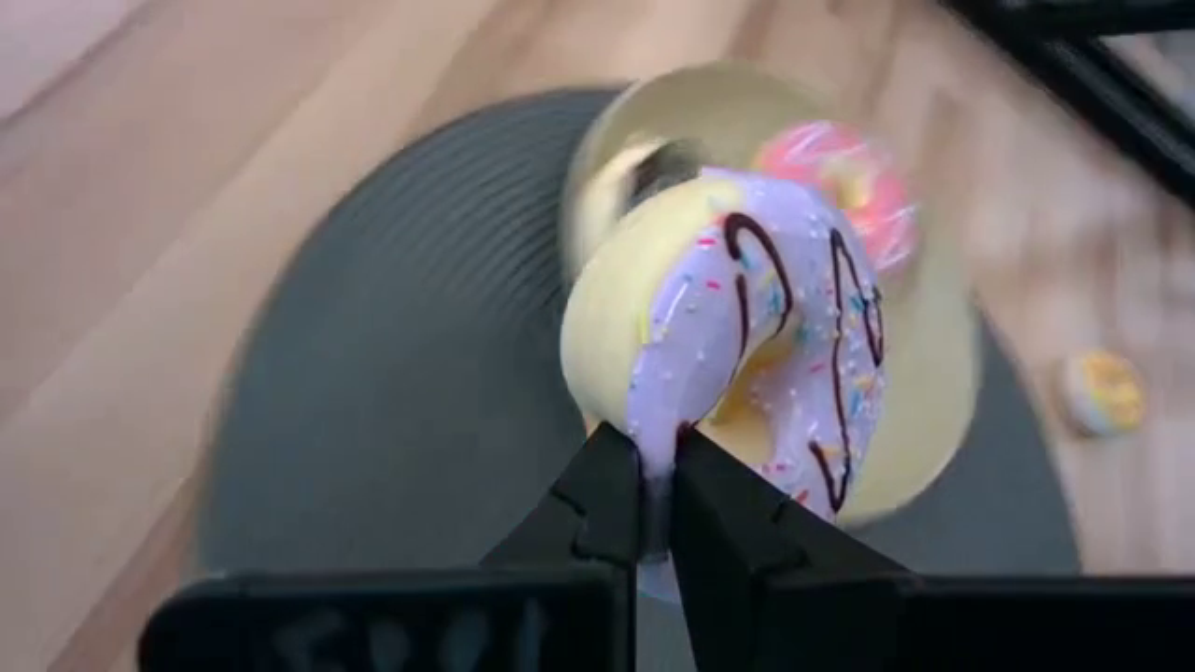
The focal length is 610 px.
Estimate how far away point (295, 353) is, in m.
0.18
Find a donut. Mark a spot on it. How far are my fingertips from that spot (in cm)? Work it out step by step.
Where the fingertips would meet: pixel (658, 448), depth ≈ 11.0 cm
Donut: pixel (818, 155), depth ≈ 26.1 cm
Ahead = object depth - fingertip depth = 26.1 - 11.0 = 15.1 cm
Right of the fingertips ≈ 8.4 cm
Down from the fingertips ≈ -10.0 cm
Distance = sqrt(ahead^2 + right^2 + down^2) = sqrt(15.1^2 + 8.4^2 + (-10.0)^2) = 20.0 cm
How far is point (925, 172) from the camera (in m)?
0.35
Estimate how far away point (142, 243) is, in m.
0.18
